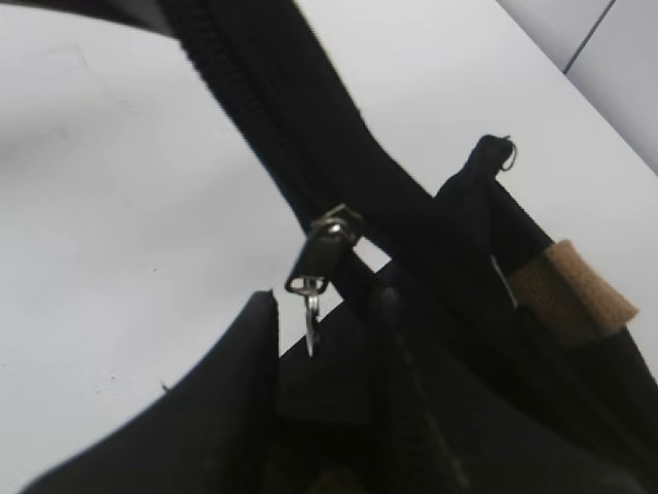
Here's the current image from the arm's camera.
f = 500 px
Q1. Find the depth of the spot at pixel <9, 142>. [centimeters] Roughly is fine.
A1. That's 35 centimeters.

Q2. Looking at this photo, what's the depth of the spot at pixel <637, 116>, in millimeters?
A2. The camera is 382 millimeters from the spot at pixel <637, 116>.

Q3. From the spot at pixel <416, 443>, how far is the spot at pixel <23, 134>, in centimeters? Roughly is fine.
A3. It's about 38 centimeters.

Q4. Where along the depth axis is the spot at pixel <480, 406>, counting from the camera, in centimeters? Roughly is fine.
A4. Roughly 7 centimeters from the viewpoint.

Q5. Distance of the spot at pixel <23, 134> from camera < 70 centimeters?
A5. Yes

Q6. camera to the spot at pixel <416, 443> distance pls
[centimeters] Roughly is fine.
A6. It's about 8 centimeters away.

